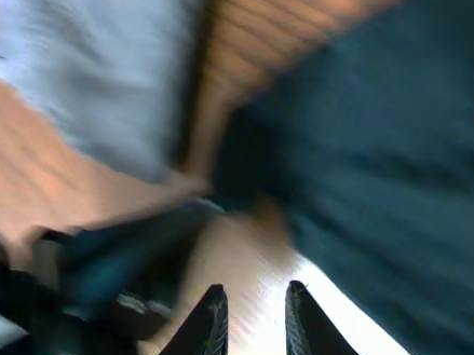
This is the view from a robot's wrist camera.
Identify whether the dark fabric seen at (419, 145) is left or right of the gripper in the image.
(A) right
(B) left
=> (A)
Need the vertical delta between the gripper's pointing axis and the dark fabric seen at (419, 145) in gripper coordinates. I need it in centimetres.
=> Up: 1.2 cm
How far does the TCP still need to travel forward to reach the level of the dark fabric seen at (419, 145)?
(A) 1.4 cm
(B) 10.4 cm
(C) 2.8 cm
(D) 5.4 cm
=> (B)
